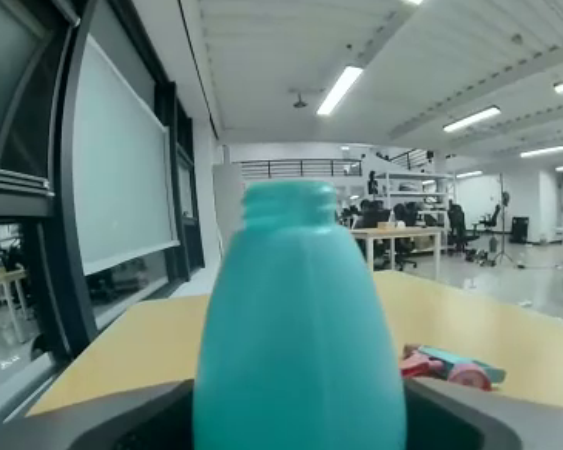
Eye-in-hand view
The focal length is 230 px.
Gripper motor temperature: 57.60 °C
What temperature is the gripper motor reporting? 57.60 °C
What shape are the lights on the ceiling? Long, thin bars
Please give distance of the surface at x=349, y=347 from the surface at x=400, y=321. 23.6 centimeters
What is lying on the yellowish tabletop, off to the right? A small object with pink, red and teal parts is lying on the tabletop there.
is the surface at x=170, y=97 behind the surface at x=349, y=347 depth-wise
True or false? True
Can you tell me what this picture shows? A teal bottle without a cap fills the foreground in front of a pale yellow table, with a bright office or workshop with desks, chairs and shelves behind it.
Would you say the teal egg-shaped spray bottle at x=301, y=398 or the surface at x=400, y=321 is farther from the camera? The surface at x=400, y=321
